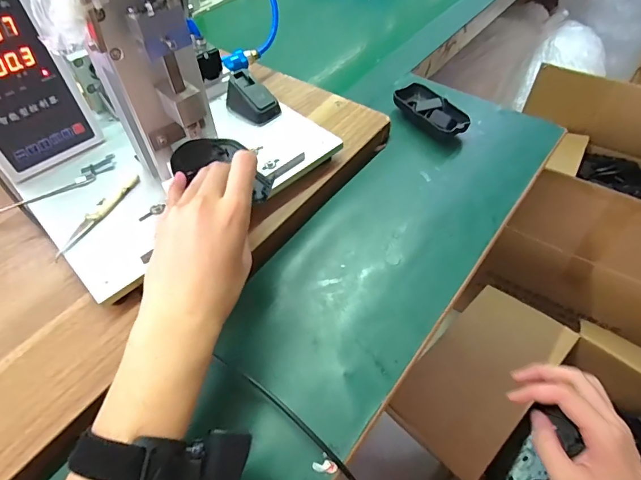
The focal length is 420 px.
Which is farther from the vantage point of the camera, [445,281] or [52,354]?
[445,281]

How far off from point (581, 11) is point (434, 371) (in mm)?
1436

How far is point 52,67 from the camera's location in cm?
42.6

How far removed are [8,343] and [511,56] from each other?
133.5 centimetres

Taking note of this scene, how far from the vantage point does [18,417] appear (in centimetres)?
32.5

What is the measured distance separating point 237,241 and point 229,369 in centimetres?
12.5

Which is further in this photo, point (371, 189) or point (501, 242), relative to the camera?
point (501, 242)

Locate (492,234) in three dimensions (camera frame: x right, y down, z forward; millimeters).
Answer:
(190, -6, 463)

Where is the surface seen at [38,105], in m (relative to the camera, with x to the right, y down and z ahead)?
(-0.291, -0.139, 0.436)

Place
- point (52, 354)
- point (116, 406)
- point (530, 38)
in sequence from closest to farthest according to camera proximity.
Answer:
1. point (116, 406)
2. point (52, 354)
3. point (530, 38)

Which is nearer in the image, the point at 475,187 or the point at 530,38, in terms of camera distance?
the point at 475,187

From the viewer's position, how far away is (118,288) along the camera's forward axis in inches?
14.78

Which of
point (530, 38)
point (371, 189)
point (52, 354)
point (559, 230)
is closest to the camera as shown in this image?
point (52, 354)

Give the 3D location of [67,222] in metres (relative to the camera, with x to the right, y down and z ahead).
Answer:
(-0.252, -0.018, 0.420)

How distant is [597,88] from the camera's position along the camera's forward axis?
0.963 meters

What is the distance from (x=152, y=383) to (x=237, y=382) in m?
0.115

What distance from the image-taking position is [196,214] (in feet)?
1.005

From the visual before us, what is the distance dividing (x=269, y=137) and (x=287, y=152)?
0.134 ft

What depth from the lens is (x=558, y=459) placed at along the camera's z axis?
35.2cm

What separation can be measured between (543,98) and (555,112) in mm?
56

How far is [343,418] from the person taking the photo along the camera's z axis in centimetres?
34.9

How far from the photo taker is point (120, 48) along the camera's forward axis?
330 mm

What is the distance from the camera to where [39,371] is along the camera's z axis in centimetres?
34.9
